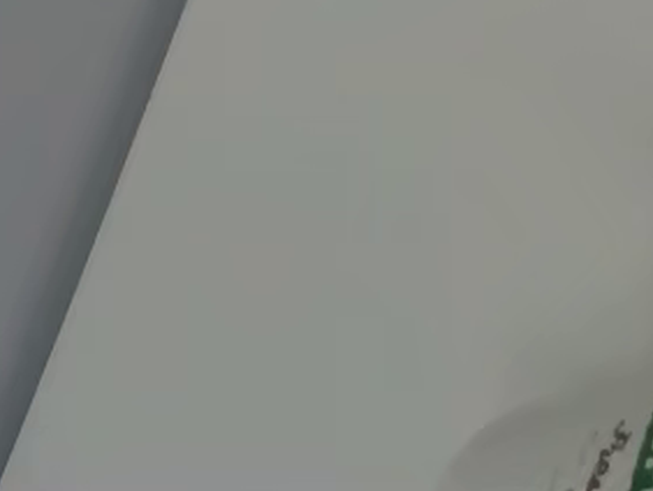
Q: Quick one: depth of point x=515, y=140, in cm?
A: 29.7
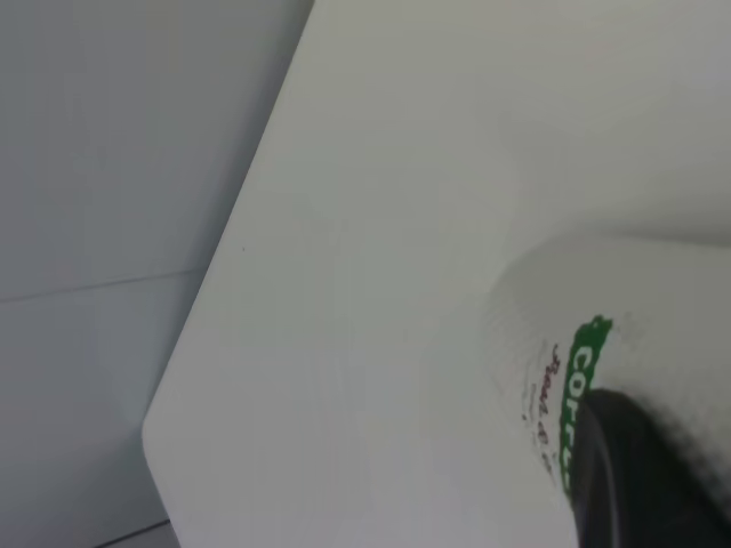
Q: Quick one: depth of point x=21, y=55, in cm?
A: 32.2
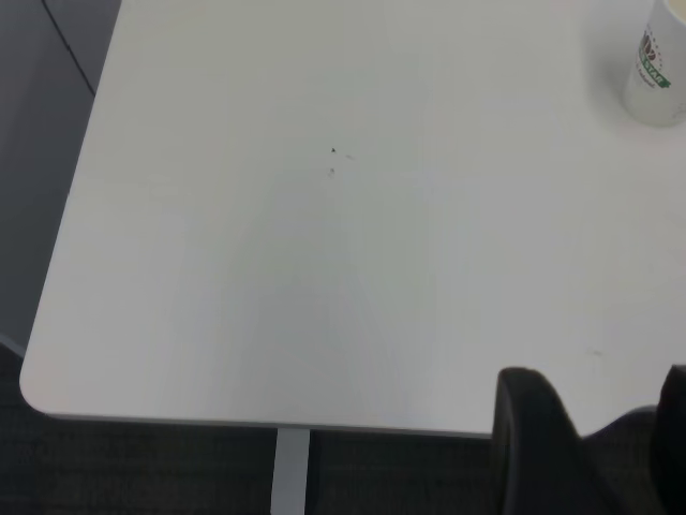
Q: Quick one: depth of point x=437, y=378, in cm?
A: 47.0
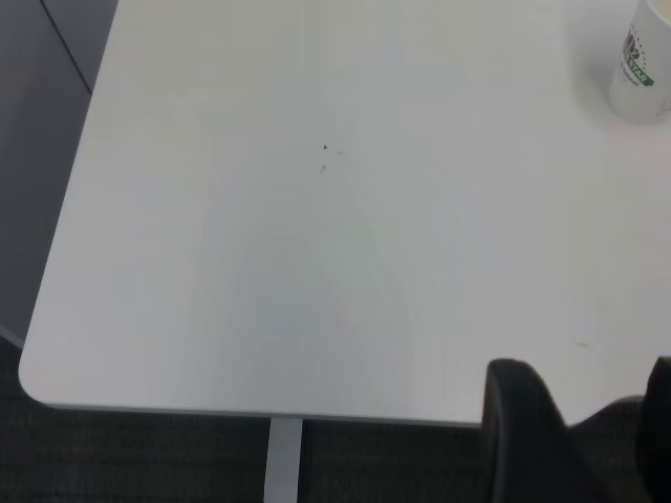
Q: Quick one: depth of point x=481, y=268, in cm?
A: 50.6
